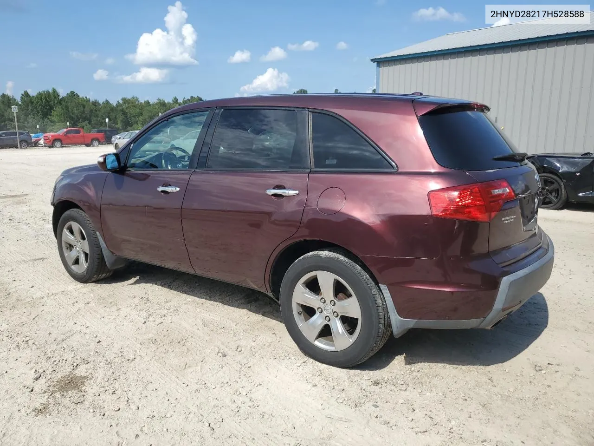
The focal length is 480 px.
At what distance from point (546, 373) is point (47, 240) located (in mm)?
6484

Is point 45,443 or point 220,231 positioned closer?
point 45,443

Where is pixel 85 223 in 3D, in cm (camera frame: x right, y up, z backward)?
(-209, -1, -477)

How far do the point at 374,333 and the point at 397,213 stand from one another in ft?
2.51

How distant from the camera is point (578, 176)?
28.7 ft

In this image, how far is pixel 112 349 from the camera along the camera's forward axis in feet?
11.6

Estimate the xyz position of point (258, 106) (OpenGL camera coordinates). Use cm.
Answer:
(-30, 89, -370)

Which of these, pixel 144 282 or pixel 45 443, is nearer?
pixel 45 443

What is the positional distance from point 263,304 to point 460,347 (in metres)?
1.74

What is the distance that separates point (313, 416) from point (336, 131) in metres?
1.79

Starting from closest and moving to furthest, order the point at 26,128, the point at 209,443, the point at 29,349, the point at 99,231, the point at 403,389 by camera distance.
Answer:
the point at 209,443, the point at 403,389, the point at 29,349, the point at 99,231, the point at 26,128

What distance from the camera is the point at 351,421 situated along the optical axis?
267 cm

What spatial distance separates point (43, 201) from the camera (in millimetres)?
10594

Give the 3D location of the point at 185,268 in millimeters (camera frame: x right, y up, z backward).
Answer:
(-948, -388, -4094)

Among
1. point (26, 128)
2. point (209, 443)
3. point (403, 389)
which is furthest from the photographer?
point (26, 128)

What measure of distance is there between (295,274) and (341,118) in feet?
3.58

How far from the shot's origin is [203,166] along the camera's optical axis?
3865 mm

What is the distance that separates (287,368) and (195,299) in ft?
5.14

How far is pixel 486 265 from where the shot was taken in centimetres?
275

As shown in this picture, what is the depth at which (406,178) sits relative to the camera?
2836 mm

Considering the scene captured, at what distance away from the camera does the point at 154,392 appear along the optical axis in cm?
297

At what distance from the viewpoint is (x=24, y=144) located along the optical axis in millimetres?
41594

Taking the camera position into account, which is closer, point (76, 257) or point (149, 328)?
point (149, 328)
